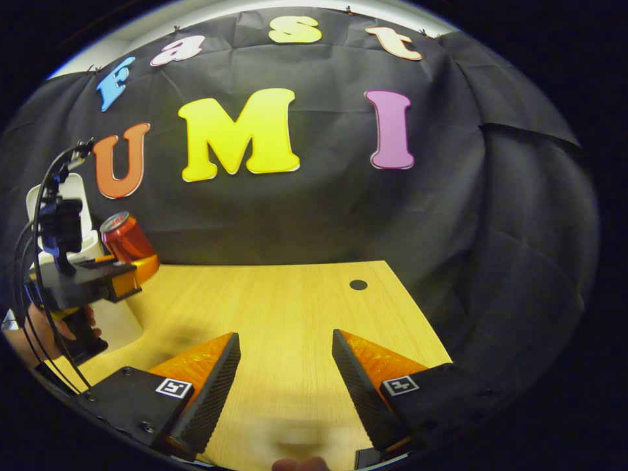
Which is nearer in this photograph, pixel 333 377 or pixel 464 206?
pixel 333 377

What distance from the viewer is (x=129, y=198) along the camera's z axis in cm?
50.7

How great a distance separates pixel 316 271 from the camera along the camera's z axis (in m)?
0.689

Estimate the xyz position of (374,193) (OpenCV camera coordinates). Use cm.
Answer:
(19.4, -14.9, 63.4)

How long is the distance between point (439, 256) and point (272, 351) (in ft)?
2.464

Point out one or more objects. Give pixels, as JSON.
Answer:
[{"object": "bin", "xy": [89, 247]}, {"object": "can", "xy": [127, 241]}]

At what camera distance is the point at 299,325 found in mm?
449

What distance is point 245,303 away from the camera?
20.28 inches

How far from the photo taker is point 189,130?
47.4cm

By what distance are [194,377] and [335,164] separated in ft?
2.005

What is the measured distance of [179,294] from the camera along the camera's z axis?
51.2 centimetres

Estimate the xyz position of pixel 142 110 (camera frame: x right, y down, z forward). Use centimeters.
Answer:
(-55.9, -50.5, 40.3)

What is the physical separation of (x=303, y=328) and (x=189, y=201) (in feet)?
1.746

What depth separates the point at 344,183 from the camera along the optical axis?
60.7 centimetres

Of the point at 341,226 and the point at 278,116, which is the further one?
the point at 341,226

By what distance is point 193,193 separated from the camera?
553mm

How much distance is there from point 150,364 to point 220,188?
0.568 m

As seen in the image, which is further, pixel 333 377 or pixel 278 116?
pixel 278 116
